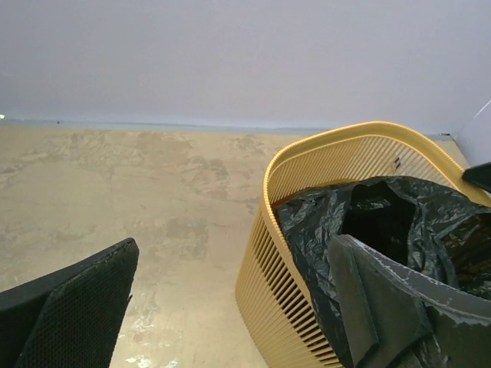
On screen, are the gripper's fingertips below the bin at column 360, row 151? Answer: Yes.
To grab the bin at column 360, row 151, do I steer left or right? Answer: Right.
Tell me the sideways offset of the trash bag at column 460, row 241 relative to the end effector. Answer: Right 7.6 inches.
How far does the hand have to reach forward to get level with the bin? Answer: About 8.9 inches.
